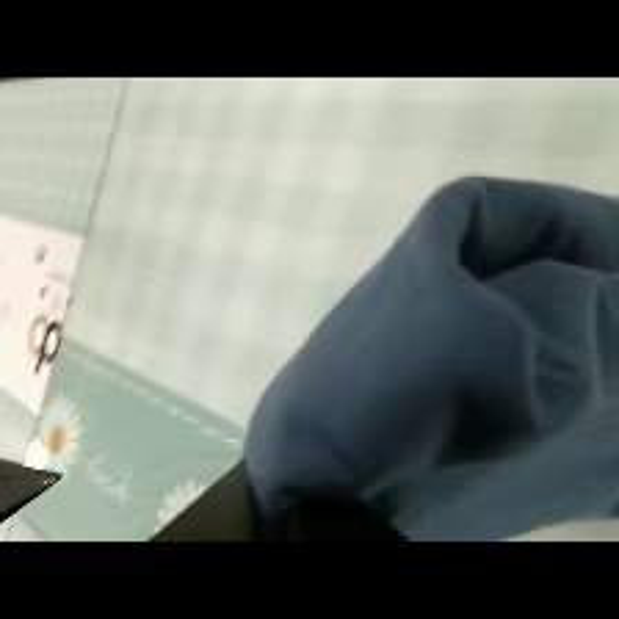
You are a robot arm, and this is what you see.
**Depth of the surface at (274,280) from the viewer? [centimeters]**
61.6

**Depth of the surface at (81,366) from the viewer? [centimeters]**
85.2

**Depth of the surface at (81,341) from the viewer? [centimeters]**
85.9

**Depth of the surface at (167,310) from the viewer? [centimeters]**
73.1

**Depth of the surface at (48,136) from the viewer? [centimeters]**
99.3

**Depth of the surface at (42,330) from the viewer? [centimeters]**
93.9

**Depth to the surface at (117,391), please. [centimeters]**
78.5

